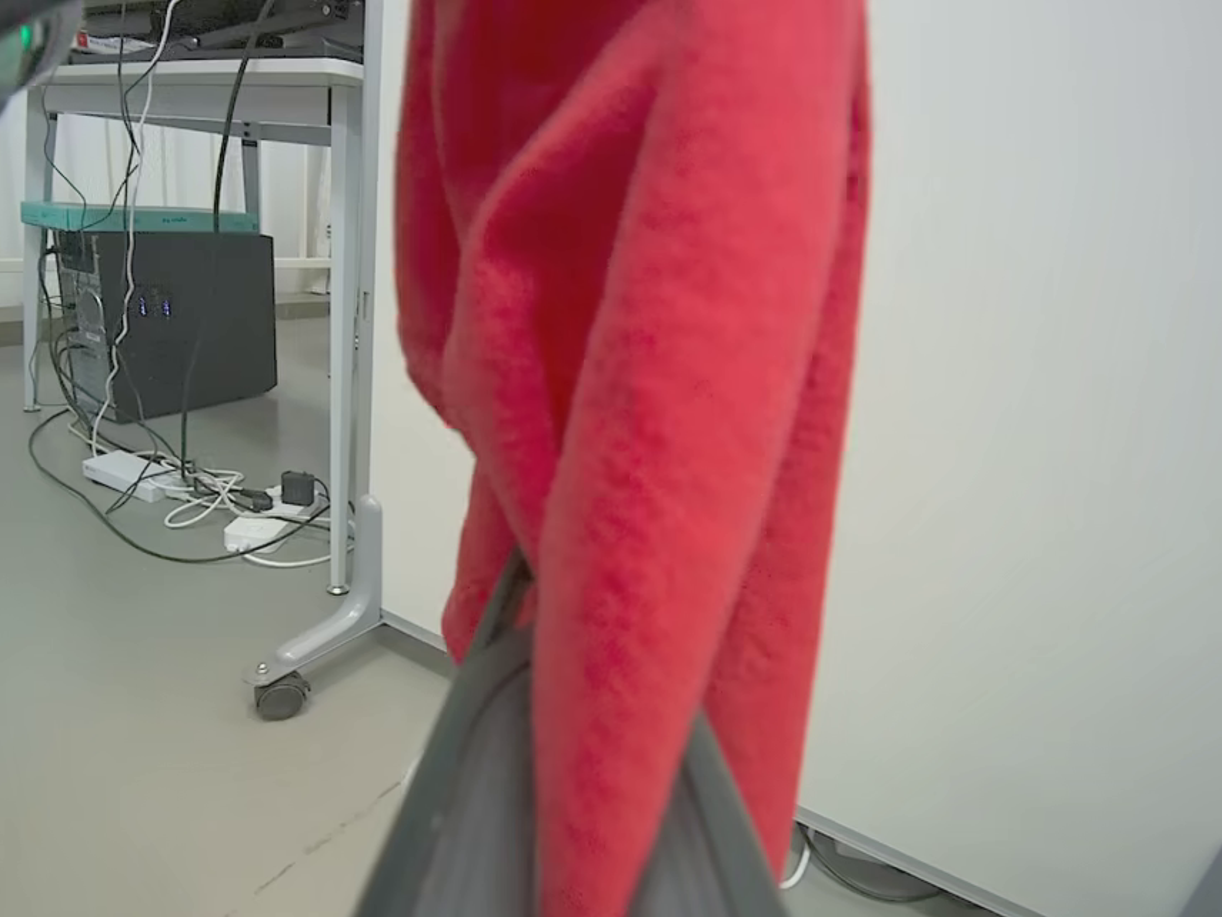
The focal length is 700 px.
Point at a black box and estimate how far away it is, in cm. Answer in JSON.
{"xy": [200, 270], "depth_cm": 178.5}
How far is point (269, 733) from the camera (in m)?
0.852
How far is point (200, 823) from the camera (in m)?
0.722
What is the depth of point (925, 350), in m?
0.567
